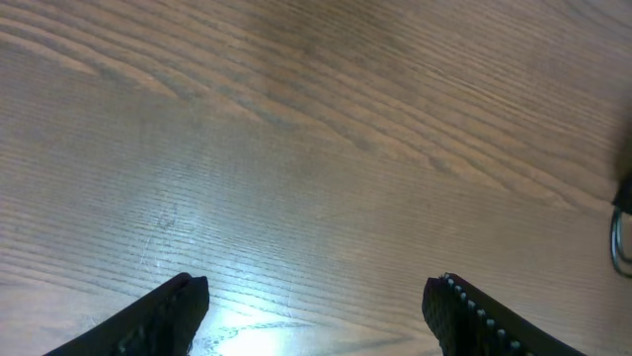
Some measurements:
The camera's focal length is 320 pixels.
1. Camera distance of the spot at (414, 318)? Reply in plain English.
34.6 cm from the camera.
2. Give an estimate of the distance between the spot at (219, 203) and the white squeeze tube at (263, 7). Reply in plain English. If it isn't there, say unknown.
unknown
3. Where in the image do you see a bare wooden table, and how far from the camera (in cm)? If it isn't there, say unknown.
(295, 148), 29.4 cm
4. Is it the case that the spot at (601, 294) lies farther from the camera than the spot at (121, 224)?
yep
